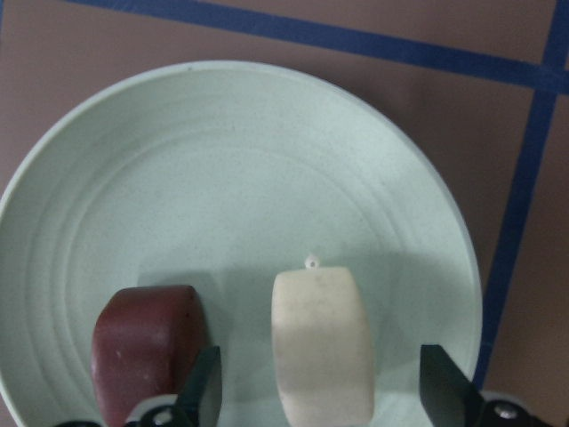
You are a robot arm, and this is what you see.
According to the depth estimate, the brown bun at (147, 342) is 15.1 cm from the camera.
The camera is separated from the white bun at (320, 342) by 14.9 cm.
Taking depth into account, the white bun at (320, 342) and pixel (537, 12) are 15.8 cm apart.
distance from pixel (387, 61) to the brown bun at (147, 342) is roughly 14.6 cm
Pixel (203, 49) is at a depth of 17.5 cm.
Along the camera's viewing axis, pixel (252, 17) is 17.2 cm out.
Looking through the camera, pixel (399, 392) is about 17.6 cm away.
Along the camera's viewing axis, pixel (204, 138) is 17.3 cm out.
